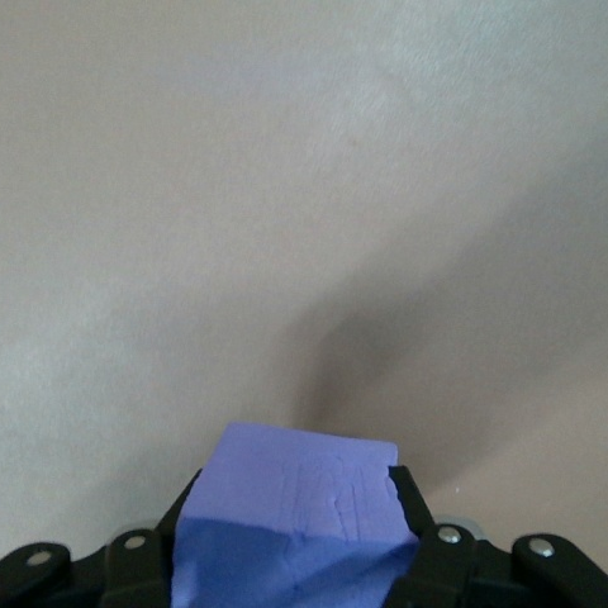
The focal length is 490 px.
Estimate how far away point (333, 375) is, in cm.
20.7
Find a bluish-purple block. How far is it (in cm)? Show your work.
Position in the image: (291, 519)
Edge pixels: (180, 515), (403, 515)
Size in the image = 403 − 180 = 223 px
Real size ≈ 5.7 cm
Distance from the camera = focal length × real size / size in the image = 490 × 5.7 / 223 = 12.5 cm
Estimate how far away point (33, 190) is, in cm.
19.2
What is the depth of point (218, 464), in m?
0.14
